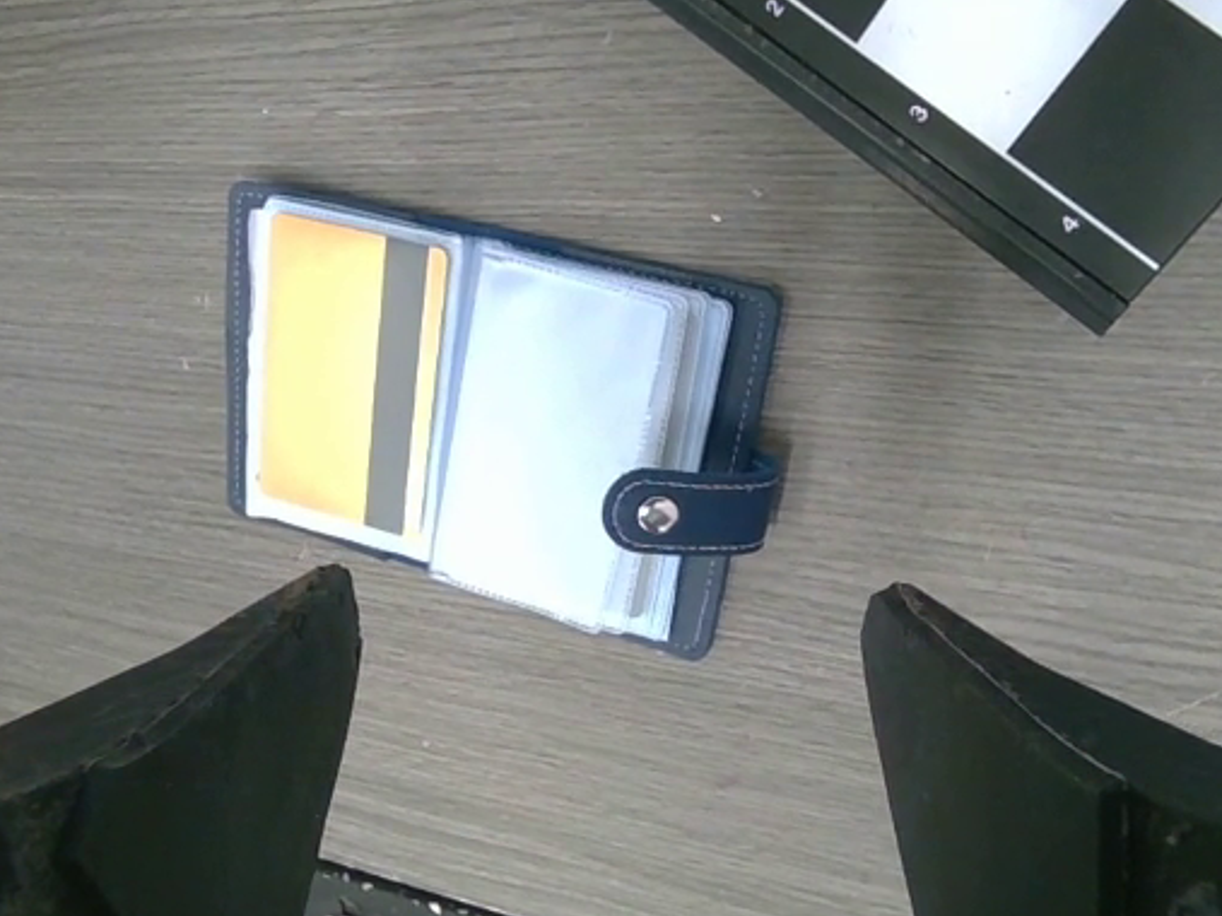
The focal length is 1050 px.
Along whichever side is longest, how long is the gold VIP card near column 357, row 280?
Answer: 8.4cm
How wide is the card holder near column 536, row 355, so I know how far to open the claw?
Answer: 10.0cm
Depth of the card holder near column 536, row 355 from the viewer?
Answer: 27.4cm
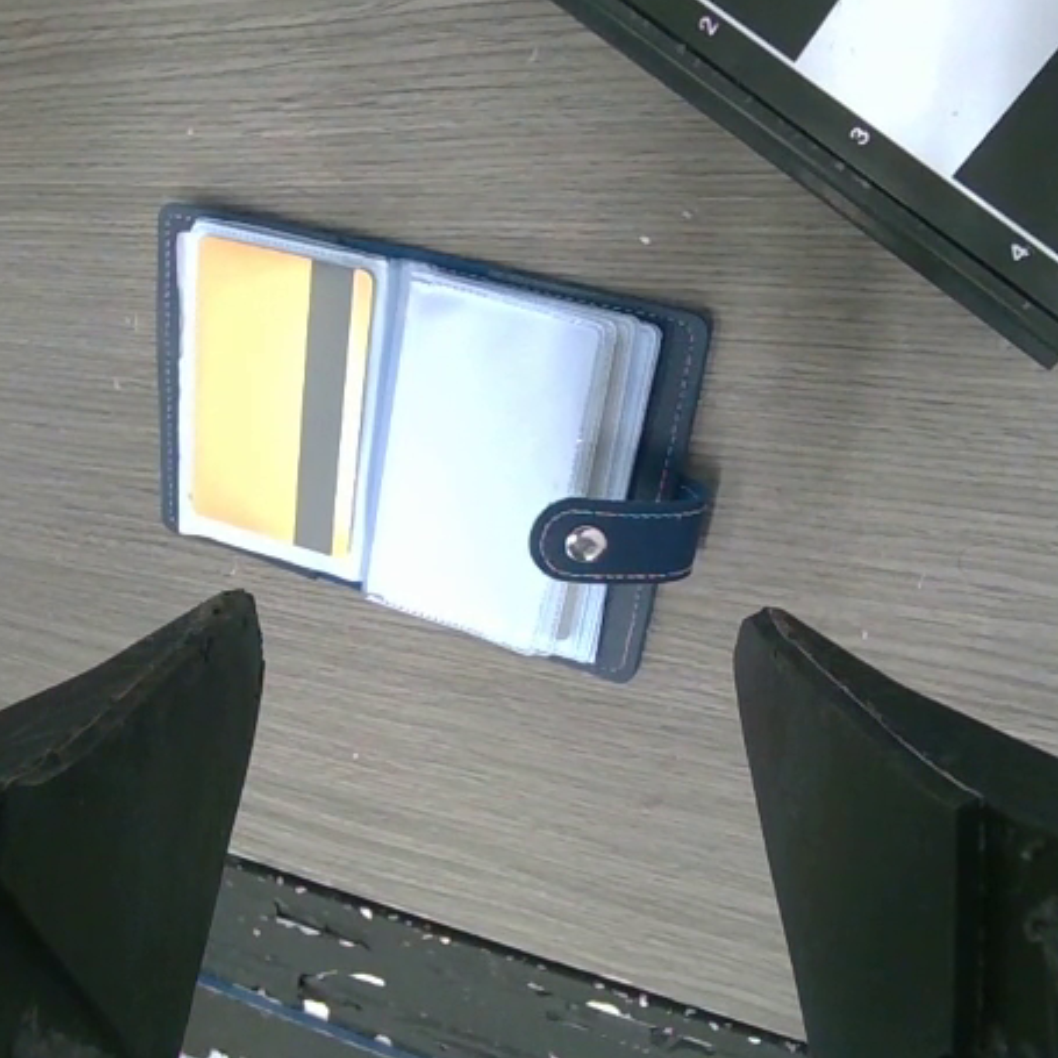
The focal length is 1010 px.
Depth of the card holder near column 447, row 484 from the viewer?
Answer: 27.3cm
